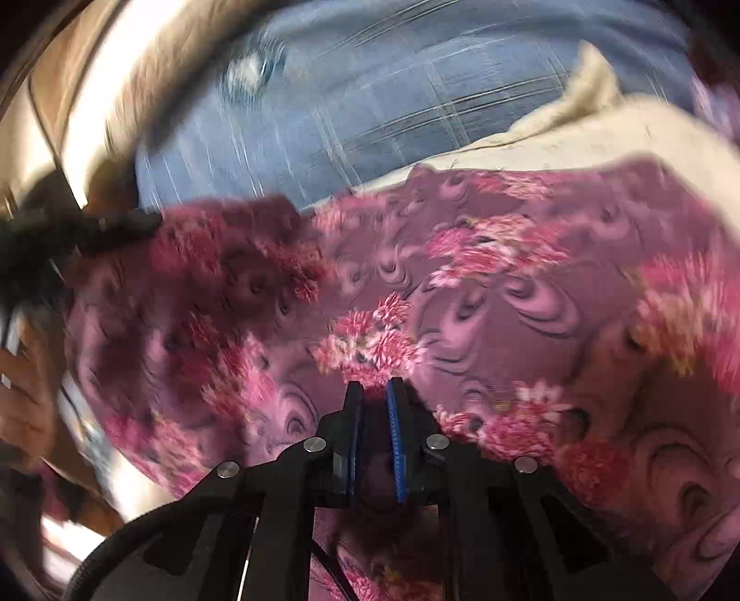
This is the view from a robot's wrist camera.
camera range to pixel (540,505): 0.049 m
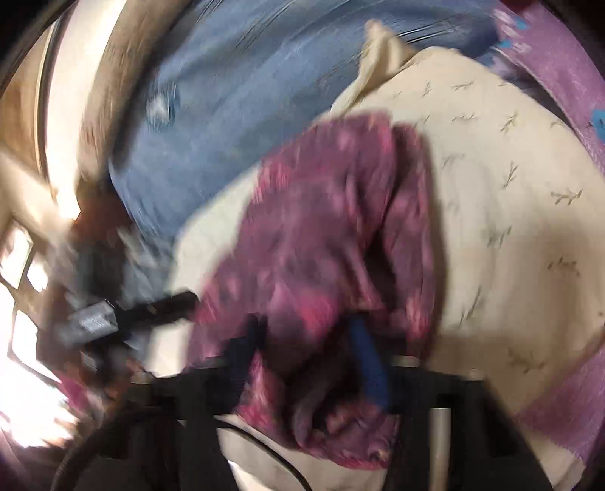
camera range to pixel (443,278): 0.143 m
